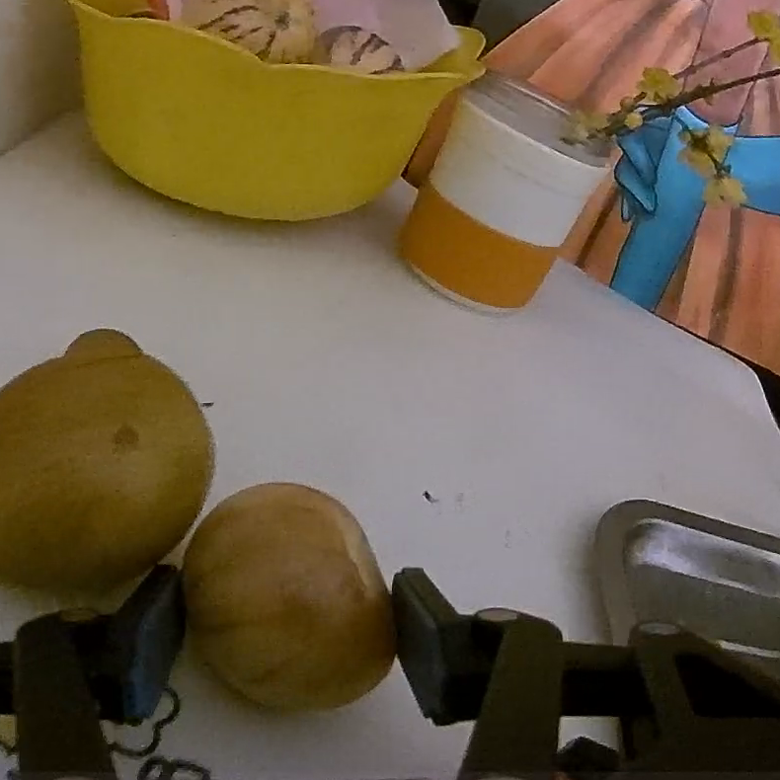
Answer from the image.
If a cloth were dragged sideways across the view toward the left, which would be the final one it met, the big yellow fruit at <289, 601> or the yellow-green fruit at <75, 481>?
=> The yellow-green fruit.
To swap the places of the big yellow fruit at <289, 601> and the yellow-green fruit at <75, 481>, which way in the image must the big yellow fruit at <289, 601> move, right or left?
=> Left.
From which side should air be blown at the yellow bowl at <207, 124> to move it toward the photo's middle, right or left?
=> Left.
